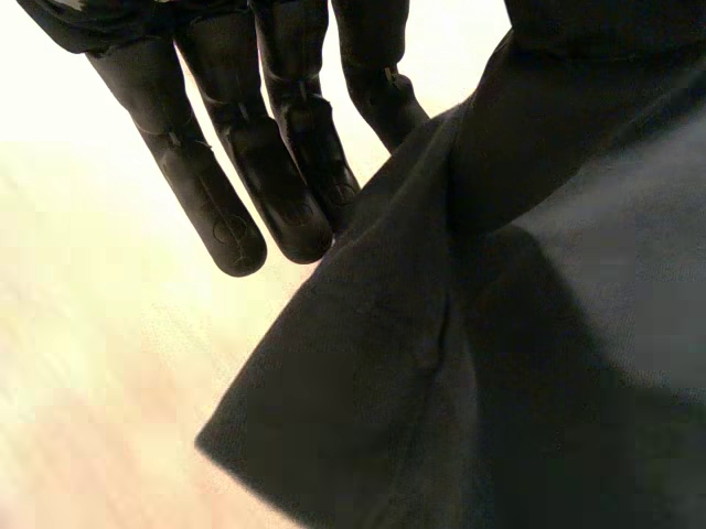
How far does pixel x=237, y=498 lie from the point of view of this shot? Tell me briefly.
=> Pixel x=237, y=498 has a depth from the camera of 19.2 inches.
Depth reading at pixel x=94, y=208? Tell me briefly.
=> The range from the camera to pixel x=94, y=208 is 21.5 inches.
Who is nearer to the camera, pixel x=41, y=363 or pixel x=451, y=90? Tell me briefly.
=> Between pixel x=41, y=363 and pixel x=451, y=90, the one more in the foreground is pixel x=41, y=363.
